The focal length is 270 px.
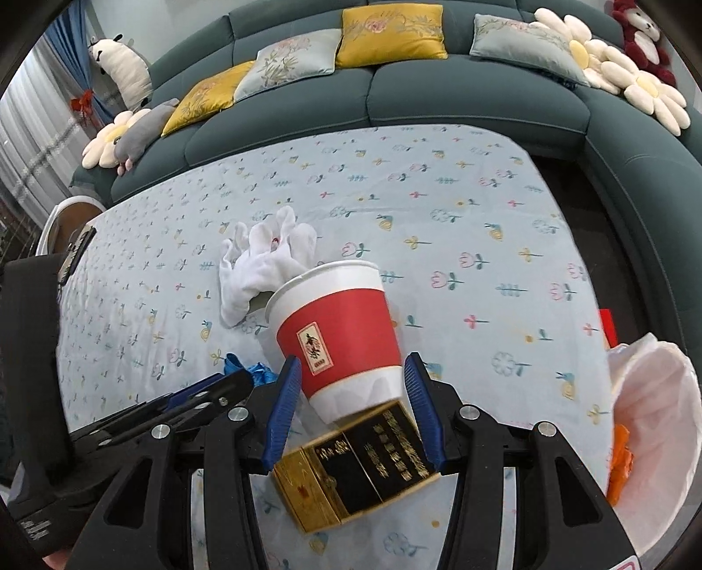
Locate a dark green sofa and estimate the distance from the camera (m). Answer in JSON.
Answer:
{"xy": [439, 92], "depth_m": 0.557}

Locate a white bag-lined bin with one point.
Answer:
[654, 421]

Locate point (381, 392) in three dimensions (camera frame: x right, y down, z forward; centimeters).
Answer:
(1.5, 5.0, 13.5)

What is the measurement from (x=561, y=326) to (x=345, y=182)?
0.250 meters

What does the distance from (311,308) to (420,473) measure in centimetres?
11.3

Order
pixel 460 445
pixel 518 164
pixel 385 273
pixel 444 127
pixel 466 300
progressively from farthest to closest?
1. pixel 444 127
2. pixel 518 164
3. pixel 385 273
4. pixel 466 300
5. pixel 460 445

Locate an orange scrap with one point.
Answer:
(621,461)

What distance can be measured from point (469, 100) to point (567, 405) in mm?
748

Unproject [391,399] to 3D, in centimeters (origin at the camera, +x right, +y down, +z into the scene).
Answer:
(2.0, 5.5, 13.6)

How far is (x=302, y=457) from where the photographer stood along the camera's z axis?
0.457ft

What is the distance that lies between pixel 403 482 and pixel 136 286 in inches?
14.98

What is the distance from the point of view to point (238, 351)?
7.92 inches

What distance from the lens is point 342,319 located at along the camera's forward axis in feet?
0.488

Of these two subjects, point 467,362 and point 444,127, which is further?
point 444,127

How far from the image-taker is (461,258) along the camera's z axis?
0.200 m

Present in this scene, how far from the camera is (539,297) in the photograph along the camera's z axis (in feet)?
0.550

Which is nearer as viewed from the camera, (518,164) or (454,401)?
(454,401)

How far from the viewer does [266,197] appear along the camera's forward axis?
0.303 meters

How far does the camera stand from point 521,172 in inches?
9.33

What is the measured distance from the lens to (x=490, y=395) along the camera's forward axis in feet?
0.477
